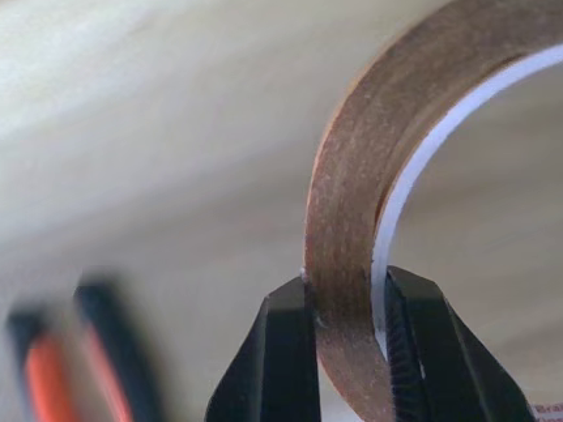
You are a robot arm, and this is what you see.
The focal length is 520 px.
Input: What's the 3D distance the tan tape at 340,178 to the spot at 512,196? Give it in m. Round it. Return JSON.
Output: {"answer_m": 0.07}
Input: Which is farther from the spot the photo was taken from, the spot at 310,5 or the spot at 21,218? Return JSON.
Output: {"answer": "spot at 21,218"}
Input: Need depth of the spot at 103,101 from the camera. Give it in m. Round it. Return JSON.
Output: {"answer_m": 0.19}
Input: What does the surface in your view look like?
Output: It is a pale, blurry surface with light beige and greyish streaks, much like wood.
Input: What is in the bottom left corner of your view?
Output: There are two blurry, black and orange-red shapes that look like the handles of a tool.
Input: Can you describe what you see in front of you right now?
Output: My dark gripper fingers are closed around the edge of a roll of brown tape with a pale inner core. Below it is a light, streaked surface that is out of focus. Off to one side there are blurry black and orange-red objects that look like tool handles.
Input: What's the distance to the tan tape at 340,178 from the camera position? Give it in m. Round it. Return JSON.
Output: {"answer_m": 0.09}
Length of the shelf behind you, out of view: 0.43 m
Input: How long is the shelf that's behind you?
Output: The shelf behind me is 0.43 m long.
